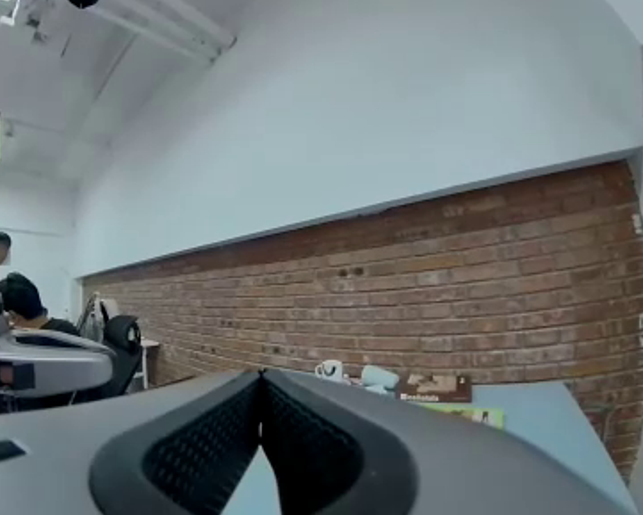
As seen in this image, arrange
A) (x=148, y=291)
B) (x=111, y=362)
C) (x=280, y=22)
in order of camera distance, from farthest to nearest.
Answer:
(x=148, y=291) → (x=280, y=22) → (x=111, y=362)

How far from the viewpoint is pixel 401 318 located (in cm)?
103.3

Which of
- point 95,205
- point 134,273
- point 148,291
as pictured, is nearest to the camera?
point 148,291

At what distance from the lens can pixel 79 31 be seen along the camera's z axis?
117.7 cm

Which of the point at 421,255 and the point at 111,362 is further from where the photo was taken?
the point at 421,255

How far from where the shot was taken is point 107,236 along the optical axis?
7.655 feet

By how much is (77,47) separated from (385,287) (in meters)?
2.96

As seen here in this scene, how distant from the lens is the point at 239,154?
1.34 meters

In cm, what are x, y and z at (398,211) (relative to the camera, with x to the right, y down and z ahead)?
(30.5, -17.9, 106.1)

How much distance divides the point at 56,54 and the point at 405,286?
2.66 meters

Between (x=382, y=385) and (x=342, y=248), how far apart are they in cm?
56.3

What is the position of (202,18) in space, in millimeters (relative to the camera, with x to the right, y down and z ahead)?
(-694, -1543, 1242)

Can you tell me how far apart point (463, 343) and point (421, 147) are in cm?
69.7

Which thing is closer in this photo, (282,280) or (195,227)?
(282,280)

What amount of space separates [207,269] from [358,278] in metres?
1.00

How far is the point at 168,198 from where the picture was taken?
1692mm

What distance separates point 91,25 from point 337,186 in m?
2.39

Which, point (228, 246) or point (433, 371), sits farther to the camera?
point (228, 246)

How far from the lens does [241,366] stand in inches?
55.78

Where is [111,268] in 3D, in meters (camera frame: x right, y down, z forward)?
(-2.118, 0.136, 2.217)

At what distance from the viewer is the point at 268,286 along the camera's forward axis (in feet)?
4.45

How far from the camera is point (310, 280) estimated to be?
1235 mm

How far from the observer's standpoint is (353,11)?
3.375 ft
